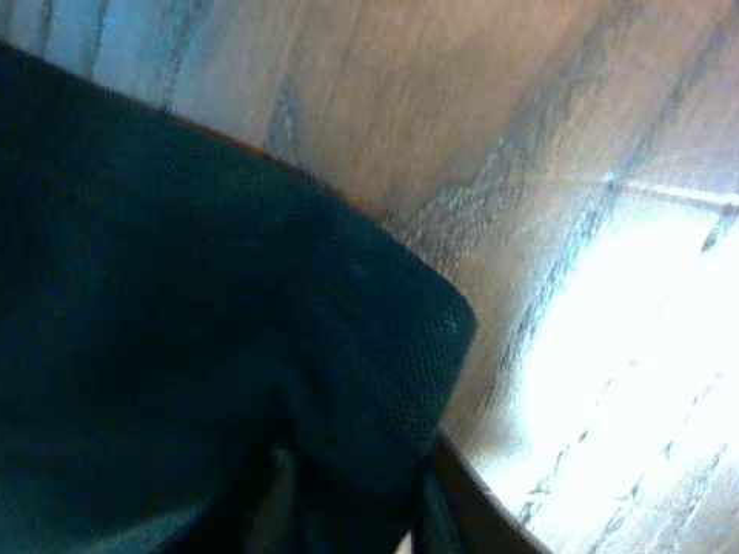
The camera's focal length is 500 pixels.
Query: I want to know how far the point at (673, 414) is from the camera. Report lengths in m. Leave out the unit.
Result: 0.094
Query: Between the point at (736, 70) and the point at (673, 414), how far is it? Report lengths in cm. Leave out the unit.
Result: 6.0
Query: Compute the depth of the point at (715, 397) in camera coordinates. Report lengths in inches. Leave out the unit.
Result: 3.7
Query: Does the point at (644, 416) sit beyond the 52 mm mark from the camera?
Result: Yes.
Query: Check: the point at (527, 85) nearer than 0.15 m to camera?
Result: Yes.
